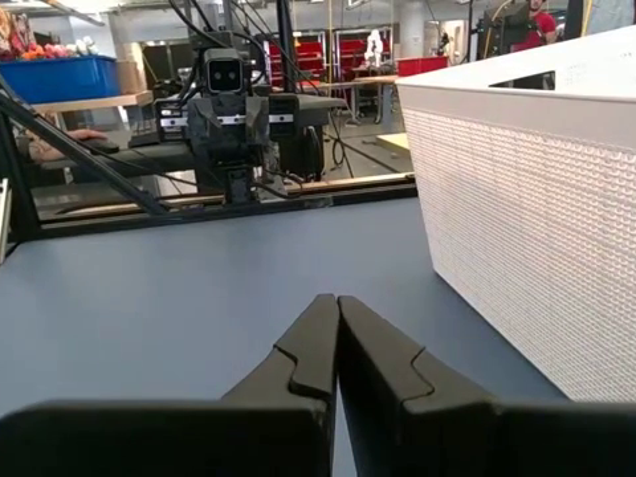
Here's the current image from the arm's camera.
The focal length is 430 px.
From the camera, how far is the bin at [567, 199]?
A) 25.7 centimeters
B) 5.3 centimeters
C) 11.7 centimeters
A

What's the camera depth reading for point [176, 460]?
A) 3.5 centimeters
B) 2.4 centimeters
A

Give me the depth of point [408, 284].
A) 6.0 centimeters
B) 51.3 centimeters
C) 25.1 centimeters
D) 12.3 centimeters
B

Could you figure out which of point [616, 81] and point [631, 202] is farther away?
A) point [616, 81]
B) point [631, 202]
A

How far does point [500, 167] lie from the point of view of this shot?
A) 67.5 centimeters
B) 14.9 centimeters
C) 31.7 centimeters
C

